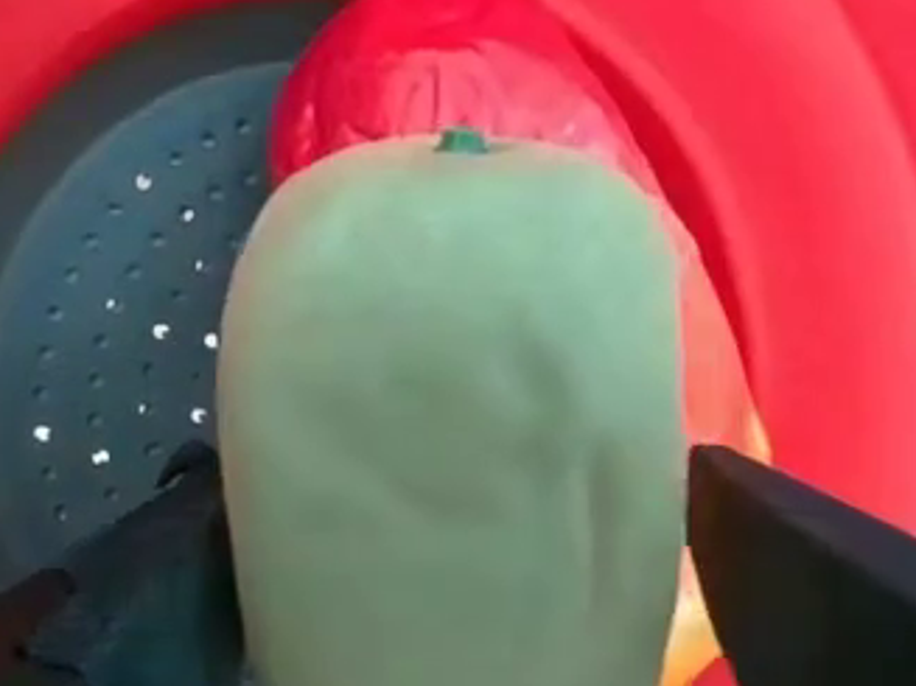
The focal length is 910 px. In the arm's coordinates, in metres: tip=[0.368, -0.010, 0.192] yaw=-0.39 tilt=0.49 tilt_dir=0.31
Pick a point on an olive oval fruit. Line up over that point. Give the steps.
Olive oval fruit: pixel (446, 466)
Going straight down, the gripper lands at: (468, 477)
Gap right in the picture ≈ -0.013 m
Gap up in the picture ≈ 0.006 m
Picture right, in the arm's axes = (cos(yaw), sin(yaw)) = (cos(-0.39), sin(-0.39)) = (0.925, -0.380)
Picture up, in the arm's axes = (-sin(yaw), cos(yaw)) = (0.380, 0.925)
Move = gap right × picture right + gap up × picture up = -0.013 × (0.925, -0.380) + 0.006 × (0.380, 0.925) = (-0.010, 0.010) m
Target = tip + move = (0.368, -0.010) + (-0.010, 0.010) = (0.358, 0.000) m
Length of the move = √((-0.010)² + 0.010²) = 0.014 m
Lined up already (within 0.02 m)? 0.014 < 0.02, so yes
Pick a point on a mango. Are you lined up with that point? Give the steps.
Mango: pixel (446, 46)
Going straight down, the gripper lands at: (468, 477)
Gap right in the picture ≈ 0.004 m
Gap up in the picture ≈ 0.054 m
Picture right, in the arm's axes = (cos(yaw), sin(yaw)) = (cos(-0.39), sin(-0.39)) = (0.925, -0.380)
Picture up, in the arm's axes = (-sin(yaw), cos(yaw)) = (0.380, 0.925)
Move = gap right × picture right + gap up × picture up = 0.004 × (0.925, -0.380) + 0.054 × (0.380, 0.925) = (0.024, 0.048) m
Target = tip + move = (0.368, -0.010) + (0.024, 0.048) = (0.392, 0.038) m
Length of the move = √(0.024² + 0.048²) = 0.054 m
Lined up (within 0.02 m)? 0.054 ≥ 0.02, so no
